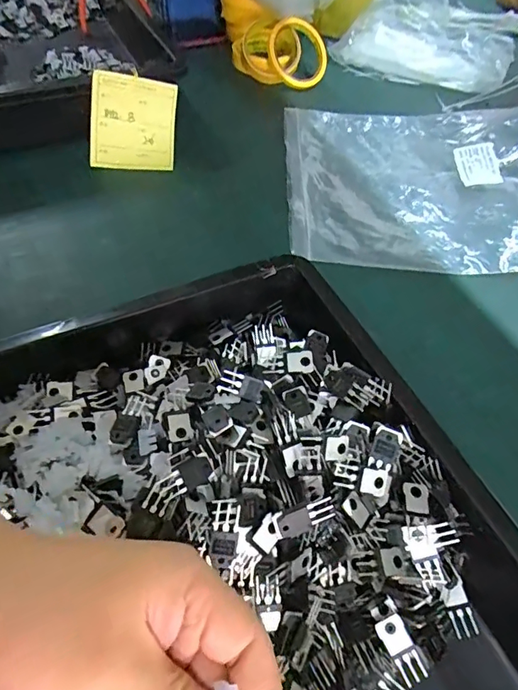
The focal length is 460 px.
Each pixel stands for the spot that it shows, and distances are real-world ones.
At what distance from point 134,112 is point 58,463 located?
1.458 ft

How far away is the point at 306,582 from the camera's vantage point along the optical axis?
0.261 metres

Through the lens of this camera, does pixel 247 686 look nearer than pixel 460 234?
Yes

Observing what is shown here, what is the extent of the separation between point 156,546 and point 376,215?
44.7 cm

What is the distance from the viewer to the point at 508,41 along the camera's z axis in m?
0.839

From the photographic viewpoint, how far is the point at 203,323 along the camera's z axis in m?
0.373

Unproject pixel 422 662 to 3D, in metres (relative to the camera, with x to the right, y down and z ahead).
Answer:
(0.093, 0.181, 0.265)

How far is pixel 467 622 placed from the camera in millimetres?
284

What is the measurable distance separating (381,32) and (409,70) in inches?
2.98

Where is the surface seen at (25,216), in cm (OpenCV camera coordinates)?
(-24.9, -13.7, 49.3)

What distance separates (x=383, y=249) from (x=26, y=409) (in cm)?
37.1

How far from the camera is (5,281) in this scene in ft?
1.440

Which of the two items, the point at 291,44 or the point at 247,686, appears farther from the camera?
the point at 291,44

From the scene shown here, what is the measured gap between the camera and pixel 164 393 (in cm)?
31.6

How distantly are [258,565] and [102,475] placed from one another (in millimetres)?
103

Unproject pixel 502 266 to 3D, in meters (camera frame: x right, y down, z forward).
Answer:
(0.258, -0.083, 0.490)

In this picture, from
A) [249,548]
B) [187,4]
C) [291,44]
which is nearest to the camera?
[249,548]

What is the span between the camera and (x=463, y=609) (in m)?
0.287

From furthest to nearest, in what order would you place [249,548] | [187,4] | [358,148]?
[187,4] > [358,148] > [249,548]

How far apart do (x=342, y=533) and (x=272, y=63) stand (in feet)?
2.281

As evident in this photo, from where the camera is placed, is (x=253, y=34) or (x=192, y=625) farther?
(x=253, y=34)

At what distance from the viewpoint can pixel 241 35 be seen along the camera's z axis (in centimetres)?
76.5

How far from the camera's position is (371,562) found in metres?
0.259
